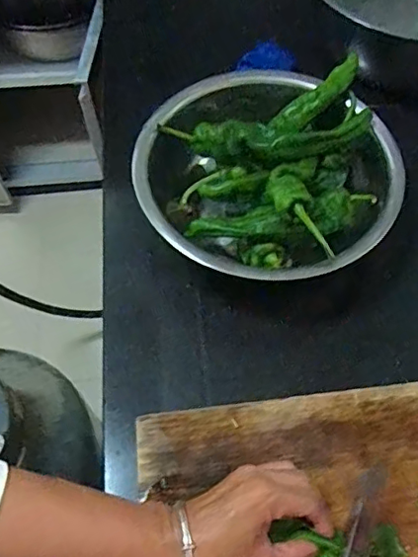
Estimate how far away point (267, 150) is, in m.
0.535
